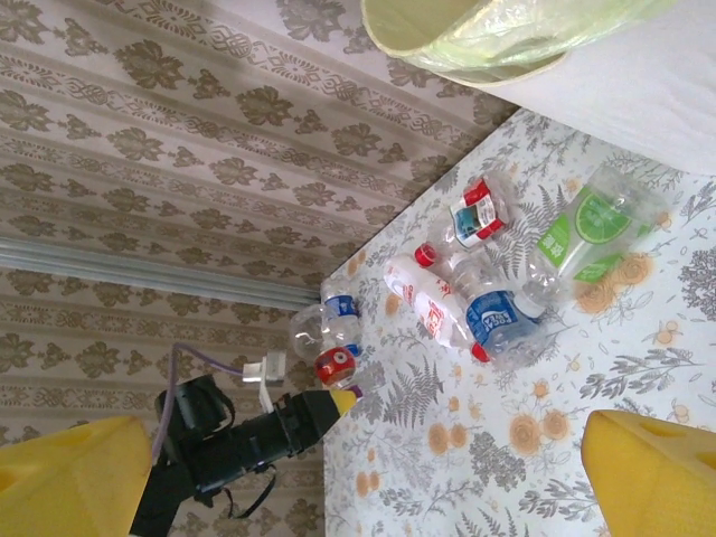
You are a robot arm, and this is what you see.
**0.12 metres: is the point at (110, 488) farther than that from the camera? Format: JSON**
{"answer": false}

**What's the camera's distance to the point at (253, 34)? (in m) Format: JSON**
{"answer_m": 0.471}

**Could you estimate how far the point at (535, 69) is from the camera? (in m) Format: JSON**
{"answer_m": 0.225}

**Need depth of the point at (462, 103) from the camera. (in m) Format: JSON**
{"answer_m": 0.573}

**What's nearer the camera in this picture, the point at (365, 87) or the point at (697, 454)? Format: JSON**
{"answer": "point at (697, 454)"}

